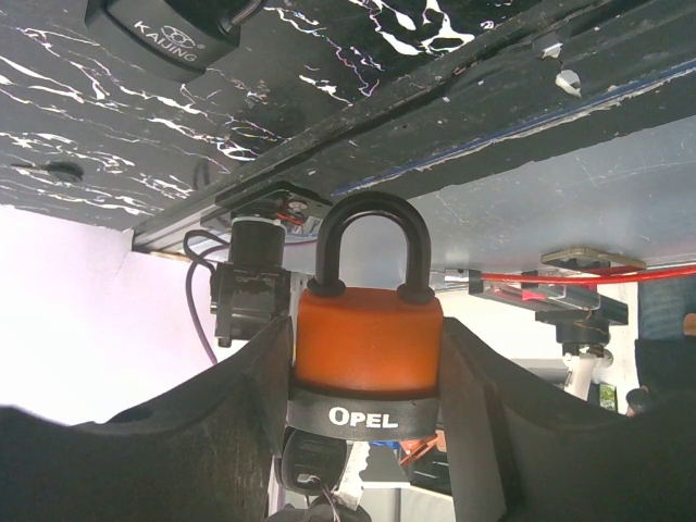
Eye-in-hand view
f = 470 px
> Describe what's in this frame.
A gripper's dark fingers hold an orange and black Opel padlock with keys hanging from it, near a black marble-patterned surface with another lock on it.
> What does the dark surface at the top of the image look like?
It's a black, marble-patterned surface with white veins.
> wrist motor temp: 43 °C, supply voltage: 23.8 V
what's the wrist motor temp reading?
43 °C
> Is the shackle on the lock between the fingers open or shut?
Shut
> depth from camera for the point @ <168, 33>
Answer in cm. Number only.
22.9
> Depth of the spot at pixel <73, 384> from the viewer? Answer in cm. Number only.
69.7
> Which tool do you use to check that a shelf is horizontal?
A spirit level
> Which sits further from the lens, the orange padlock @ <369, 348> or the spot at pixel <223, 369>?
orange padlock @ <369, 348>
